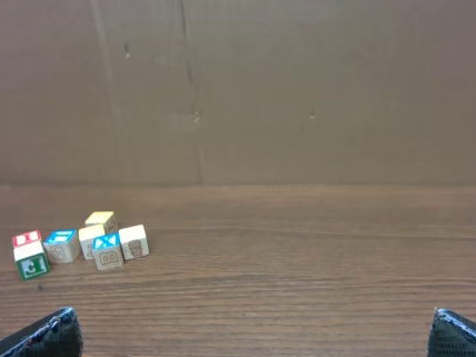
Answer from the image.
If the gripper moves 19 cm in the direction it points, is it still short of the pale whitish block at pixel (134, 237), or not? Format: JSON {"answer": true}
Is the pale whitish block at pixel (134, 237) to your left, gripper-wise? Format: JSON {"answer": true}
